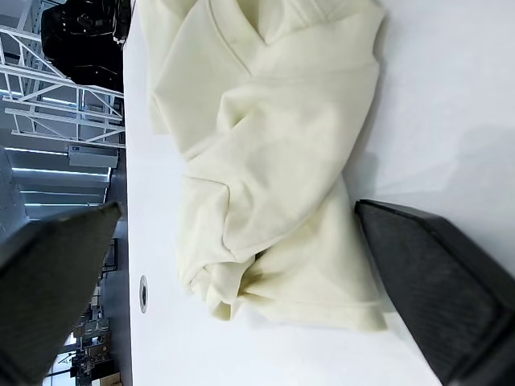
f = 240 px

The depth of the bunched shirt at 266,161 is 11.1 centimetres.
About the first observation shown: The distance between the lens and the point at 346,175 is 10.0 centimetres.
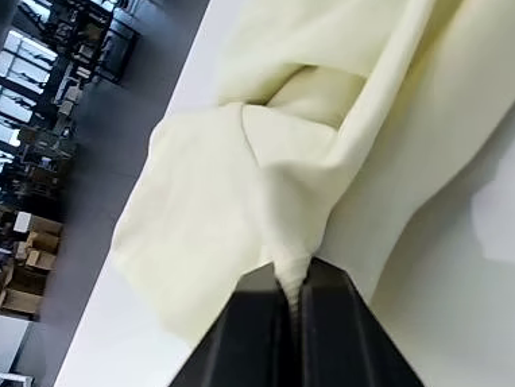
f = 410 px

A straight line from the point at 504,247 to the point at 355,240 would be 3.6 centimetres long.
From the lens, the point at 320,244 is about 9.1 centimetres away.
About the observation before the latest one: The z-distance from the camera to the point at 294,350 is 12.5 centimetres.
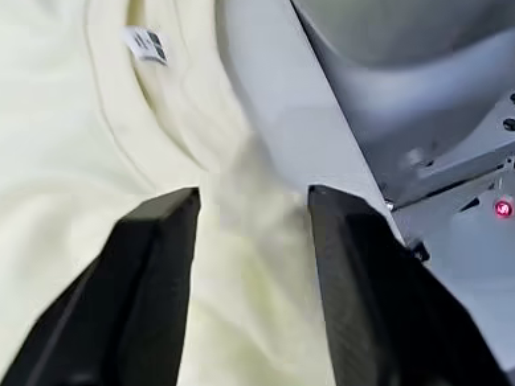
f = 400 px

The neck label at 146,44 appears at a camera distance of 16.5 centimetres.
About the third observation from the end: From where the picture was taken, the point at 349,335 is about 9.8 centimetres away.
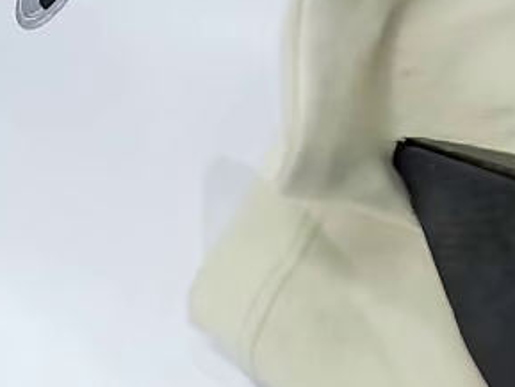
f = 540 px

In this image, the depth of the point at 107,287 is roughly 16.1 centimetres.
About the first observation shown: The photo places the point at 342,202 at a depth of 9.5 centimetres.
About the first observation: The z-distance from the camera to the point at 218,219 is 13.0 centimetres.
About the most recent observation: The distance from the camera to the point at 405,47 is 11.5 centimetres.
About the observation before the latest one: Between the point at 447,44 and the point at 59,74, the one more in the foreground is the point at 447,44.
